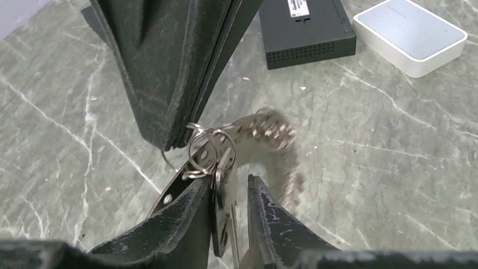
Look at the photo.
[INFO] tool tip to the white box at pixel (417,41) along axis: 23.3 centimeters
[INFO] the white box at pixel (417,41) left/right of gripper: right
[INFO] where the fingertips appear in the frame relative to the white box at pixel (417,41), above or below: below
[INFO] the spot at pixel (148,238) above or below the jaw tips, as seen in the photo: below
